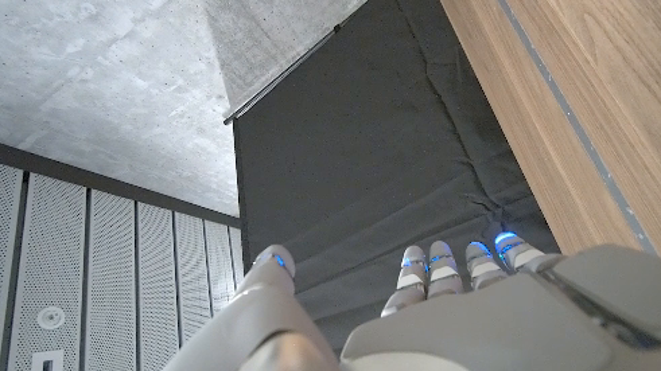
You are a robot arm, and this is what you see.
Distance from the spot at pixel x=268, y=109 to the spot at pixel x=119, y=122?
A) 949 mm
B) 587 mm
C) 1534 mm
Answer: B
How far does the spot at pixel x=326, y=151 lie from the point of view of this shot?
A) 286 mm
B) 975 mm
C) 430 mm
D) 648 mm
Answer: B
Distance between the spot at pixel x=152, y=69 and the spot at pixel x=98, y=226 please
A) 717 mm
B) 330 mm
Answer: A
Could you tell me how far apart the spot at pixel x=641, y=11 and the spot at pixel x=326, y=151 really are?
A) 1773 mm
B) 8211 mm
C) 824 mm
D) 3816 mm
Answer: C
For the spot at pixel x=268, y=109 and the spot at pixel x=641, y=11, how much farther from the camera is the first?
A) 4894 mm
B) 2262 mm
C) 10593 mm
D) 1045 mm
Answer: D
